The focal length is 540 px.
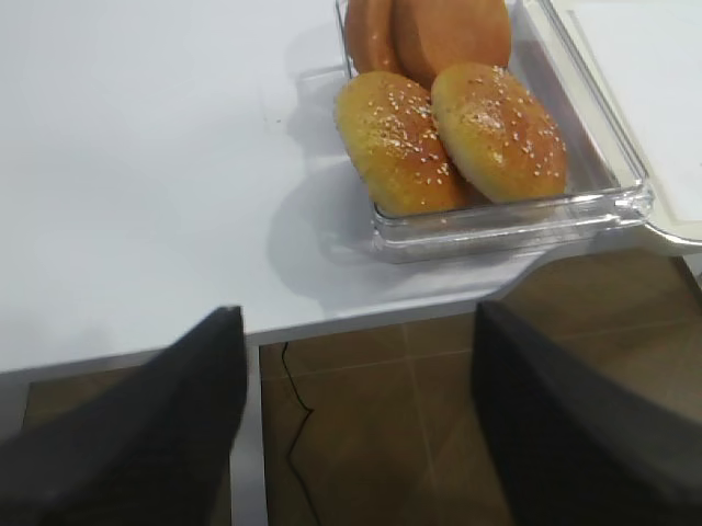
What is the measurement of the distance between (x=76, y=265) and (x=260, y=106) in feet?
0.51

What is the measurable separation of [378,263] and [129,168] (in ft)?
0.58

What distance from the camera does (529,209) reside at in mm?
256

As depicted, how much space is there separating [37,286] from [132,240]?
5.5cm

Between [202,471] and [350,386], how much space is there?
3.562ft

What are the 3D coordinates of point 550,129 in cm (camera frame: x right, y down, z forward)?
(10.2, -5.6, 27.7)

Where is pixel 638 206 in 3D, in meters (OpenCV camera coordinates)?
(0.139, -0.015, 0.263)

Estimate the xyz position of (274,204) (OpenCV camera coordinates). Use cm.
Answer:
(-4.7, -2.1, 32.7)

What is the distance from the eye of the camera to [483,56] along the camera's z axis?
13.33 inches

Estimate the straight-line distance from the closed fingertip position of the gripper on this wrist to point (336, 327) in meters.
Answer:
0.17

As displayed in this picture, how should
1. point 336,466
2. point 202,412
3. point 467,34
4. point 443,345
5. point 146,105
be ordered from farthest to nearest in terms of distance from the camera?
point 443,345 > point 336,466 > point 146,105 > point 467,34 > point 202,412

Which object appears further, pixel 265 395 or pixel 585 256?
pixel 265 395

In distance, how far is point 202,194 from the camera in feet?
1.10

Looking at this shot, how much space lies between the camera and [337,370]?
1.16 meters

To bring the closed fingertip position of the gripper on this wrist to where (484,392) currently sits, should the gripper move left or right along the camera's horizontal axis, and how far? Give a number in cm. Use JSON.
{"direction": "right", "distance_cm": 2.6}

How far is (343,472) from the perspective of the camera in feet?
3.47

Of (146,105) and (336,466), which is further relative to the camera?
(336,466)

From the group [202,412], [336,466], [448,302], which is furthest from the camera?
[336,466]

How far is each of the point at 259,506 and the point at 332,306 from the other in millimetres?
887

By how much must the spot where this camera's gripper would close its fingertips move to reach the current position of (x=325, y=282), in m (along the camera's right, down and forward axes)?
(-0.016, -0.004, 0.174)

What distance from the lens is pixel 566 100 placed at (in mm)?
325

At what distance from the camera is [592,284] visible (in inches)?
50.19

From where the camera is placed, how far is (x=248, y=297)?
0.29m

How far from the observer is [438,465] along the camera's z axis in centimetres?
105.2

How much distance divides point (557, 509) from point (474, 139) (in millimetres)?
202

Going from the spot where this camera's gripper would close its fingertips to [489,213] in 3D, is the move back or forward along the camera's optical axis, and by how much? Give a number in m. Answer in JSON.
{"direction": "forward", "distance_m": 0.133}

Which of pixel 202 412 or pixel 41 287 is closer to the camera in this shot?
pixel 202 412
